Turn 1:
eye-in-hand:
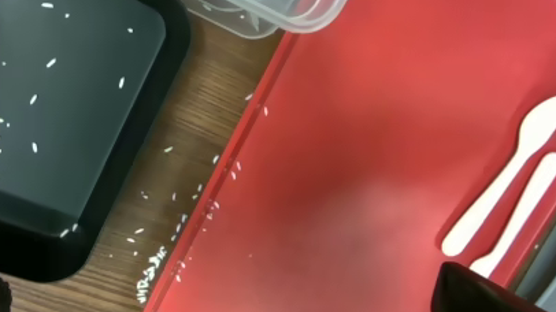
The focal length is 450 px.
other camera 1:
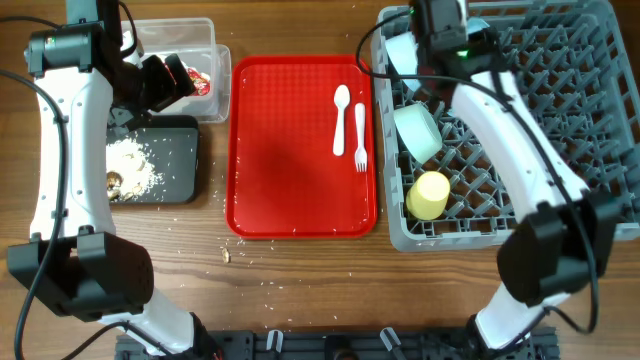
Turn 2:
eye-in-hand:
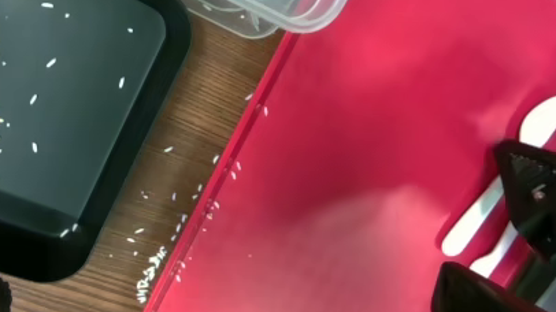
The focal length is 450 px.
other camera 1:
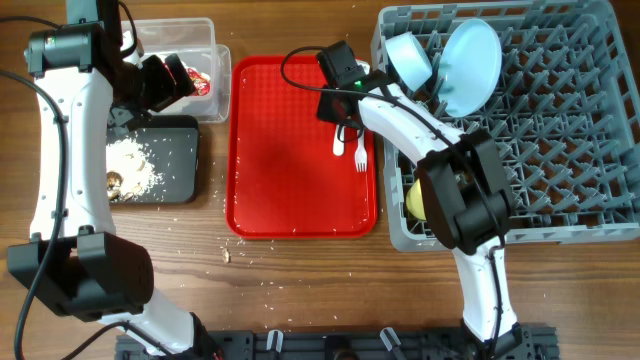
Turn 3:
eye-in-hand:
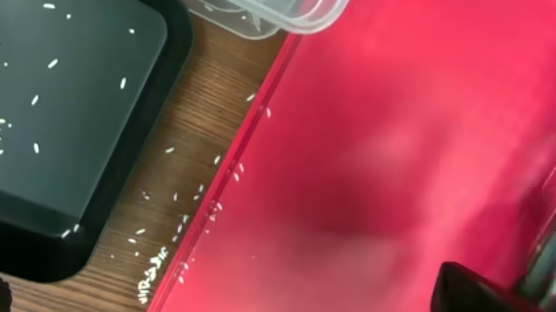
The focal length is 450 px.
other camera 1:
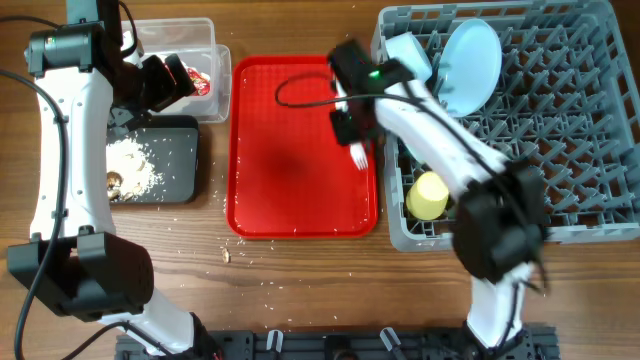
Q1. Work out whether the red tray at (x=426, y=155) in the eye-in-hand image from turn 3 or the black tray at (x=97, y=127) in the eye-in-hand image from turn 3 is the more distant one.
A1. The red tray.

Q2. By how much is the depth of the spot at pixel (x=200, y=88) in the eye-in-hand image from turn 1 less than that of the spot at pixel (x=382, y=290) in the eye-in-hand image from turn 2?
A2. 11.0 cm.

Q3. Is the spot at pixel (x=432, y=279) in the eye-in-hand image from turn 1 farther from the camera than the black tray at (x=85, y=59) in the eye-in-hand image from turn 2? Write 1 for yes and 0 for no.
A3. 1

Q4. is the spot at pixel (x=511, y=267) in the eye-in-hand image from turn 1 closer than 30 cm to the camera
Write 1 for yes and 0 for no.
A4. 0

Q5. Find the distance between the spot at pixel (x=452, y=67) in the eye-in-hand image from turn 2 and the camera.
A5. Approximately 35.0 cm.

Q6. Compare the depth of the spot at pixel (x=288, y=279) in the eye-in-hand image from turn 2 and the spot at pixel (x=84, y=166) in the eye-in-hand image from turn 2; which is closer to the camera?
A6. The spot at pixel (x=84, y=166) in the eye-in-hand image from turn 2.

